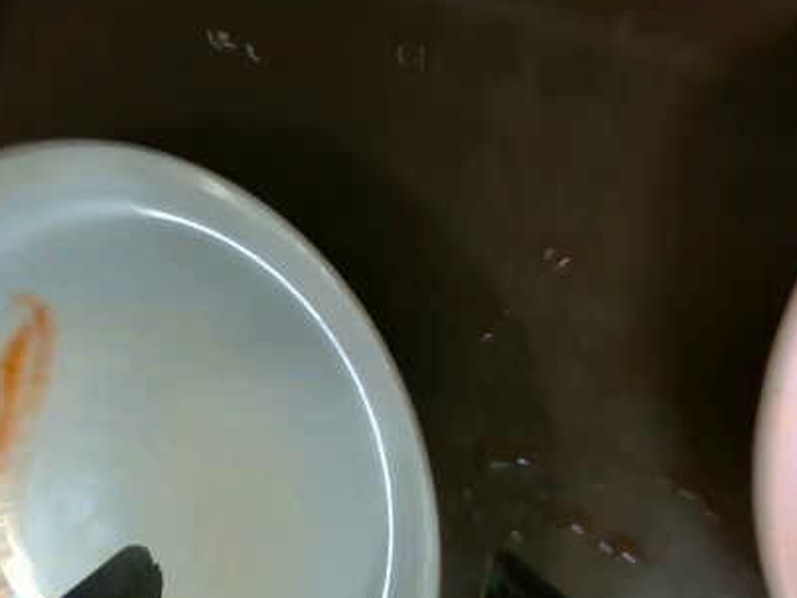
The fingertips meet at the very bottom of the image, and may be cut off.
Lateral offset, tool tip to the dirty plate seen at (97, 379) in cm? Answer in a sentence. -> The left/right gap between the gripper fingers and the dirty plate seen at (97, 379) measures 6.2 cm to the left.
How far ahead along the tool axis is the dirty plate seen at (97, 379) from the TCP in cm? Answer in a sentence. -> Ignoring sideways offset, the dirty plate seen at (97, 379) is ahead of the fingertips along the approach axis by 9.0 cm.
